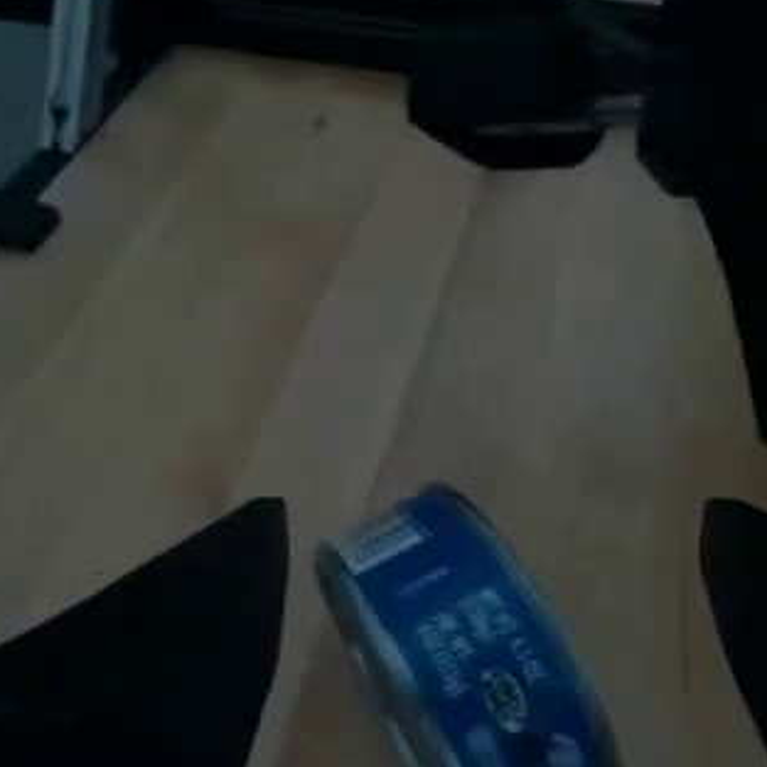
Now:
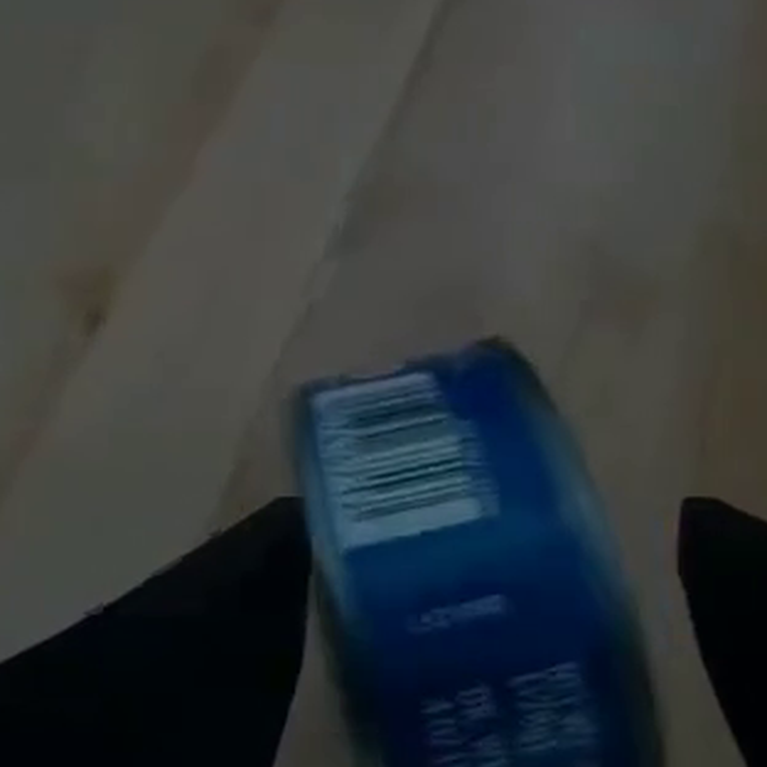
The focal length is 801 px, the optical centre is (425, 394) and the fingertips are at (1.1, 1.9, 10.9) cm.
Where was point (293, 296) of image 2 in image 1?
[361, 484]
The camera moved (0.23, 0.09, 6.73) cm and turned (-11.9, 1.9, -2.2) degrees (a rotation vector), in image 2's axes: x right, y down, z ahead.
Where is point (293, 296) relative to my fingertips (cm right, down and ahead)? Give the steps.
Same point in image 1: (361, 484)
Lens distortion: small
Corrected for the turn = (361, 484) rotated by (11.9, -1.9, 2.2) degrees = (334, 314)
Parallax in x = 334 - 293 = 41 px
Pixels from centre = 334 - 425 = -91 px
Depth = (focal length * move right - pixels from centre * move ahead) / parallax = (801 * 0.23 - (-91) * 6.73) / 41 = (184.23 - (-612.43)) / 41 = 796.66 / 41 = 19.4 cm
Right of the camera = (x - centre x) * depth / focal length = (293 - 425) * 19.4 / 801 = -3.2 cm
Down from the camera = (y - centre y) * depth / focal length = (296 - 394) * 19.4 / 801 = -2.4 cm
From the fingertips = (right, down, depth) - fingertips = (-3.2, -2.4, 19.4) - (1.1, 1.9, 10.9) = (-4.3, -4.3, 8.5) cm
Between the fingers? no
